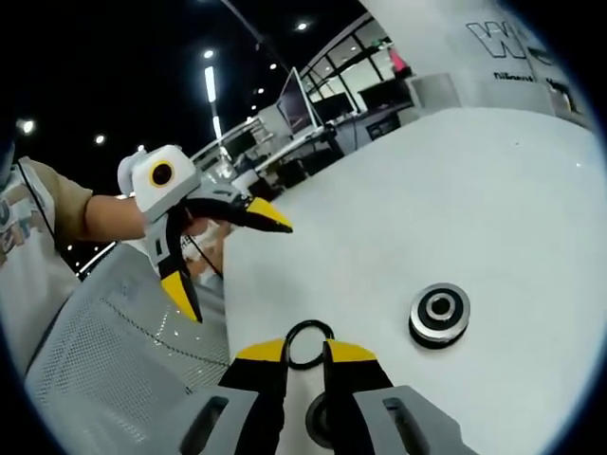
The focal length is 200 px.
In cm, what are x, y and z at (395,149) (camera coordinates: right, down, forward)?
(22.4, -23.1, 43.2)

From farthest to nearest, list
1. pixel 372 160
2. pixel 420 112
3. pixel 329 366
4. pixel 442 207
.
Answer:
pixel 420 112 > pixel 372 160 > pixel 442 207 > pixel 329 366

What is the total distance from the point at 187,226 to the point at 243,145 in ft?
10.855

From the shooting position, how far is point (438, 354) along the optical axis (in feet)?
0.297

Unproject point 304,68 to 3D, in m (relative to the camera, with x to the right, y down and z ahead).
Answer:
(-0.016, -3.547, 2.999)

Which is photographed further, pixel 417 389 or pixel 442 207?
pixel 442 207

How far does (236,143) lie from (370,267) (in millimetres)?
3441

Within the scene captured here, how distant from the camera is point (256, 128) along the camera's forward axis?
3975mm

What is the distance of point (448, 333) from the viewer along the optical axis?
85 millimetres

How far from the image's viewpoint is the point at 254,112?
413.2 centimetres

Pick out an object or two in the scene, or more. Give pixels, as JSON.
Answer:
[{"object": "bare metal wheel", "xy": [318, 419]}, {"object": "loose black rubber ring", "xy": [305, 325]}, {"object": "mesh chair", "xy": [105, 352]}]

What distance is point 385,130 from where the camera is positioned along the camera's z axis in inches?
65.27

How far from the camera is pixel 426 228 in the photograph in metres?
0.183

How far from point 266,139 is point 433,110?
140.96 inches

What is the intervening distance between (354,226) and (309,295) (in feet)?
0.363

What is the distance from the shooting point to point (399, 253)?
7.02 inches

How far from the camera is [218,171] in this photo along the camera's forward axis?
12.420 feet

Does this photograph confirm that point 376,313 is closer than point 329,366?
No
